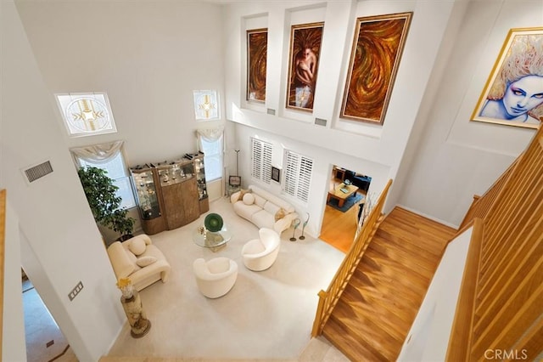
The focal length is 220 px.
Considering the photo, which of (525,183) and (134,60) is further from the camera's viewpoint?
(134,60)

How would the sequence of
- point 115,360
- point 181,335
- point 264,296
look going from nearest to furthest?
point 115,360, point 181,335, point 264,296

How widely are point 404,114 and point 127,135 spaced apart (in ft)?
20.6

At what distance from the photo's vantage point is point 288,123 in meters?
5.82

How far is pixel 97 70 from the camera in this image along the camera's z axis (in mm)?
4824

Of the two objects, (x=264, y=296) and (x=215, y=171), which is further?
(x=215, y=171)

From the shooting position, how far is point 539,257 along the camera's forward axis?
100 centimetres

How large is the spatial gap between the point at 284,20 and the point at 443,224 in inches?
227

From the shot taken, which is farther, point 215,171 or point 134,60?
point 215,171

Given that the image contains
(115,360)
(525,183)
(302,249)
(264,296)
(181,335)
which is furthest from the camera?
(302,249)

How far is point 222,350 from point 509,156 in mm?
6007

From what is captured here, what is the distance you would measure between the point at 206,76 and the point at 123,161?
339 cm

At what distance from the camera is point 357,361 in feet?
10.4

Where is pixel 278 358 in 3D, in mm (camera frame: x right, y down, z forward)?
(123, 3020, 3770)

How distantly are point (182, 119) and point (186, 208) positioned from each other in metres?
2.67

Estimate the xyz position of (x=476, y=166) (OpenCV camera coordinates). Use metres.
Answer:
(3.85, -0.28, 4.15)

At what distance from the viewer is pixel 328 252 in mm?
6227

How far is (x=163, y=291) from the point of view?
4.85 m

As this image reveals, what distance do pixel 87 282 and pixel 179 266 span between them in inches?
93.3

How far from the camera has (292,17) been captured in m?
5.17

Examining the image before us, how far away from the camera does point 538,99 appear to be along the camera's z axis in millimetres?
3439

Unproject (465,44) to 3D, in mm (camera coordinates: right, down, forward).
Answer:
(3369, -2367, 3838)

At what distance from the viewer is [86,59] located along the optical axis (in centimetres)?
463
